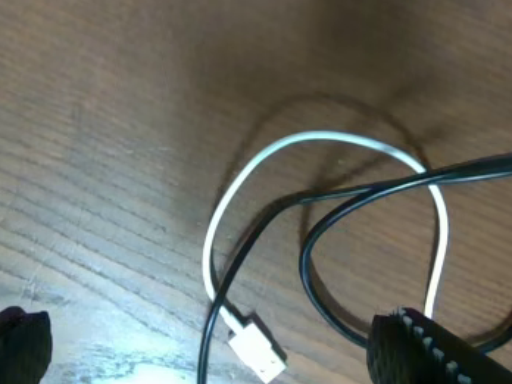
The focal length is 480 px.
How far ahead of the fingertips, along the gripper's axis, is the small plug near <249, 343>? (Unit: millimetres) Reply in plain English.
Looks like 80 mm.
Operator question: how far should I jog the arm left/right and up/down to center on the small plug near <249, 343>? (Unit: millimetres) Reply in plain English.
The offset is 16 mm right and 85 mm down.
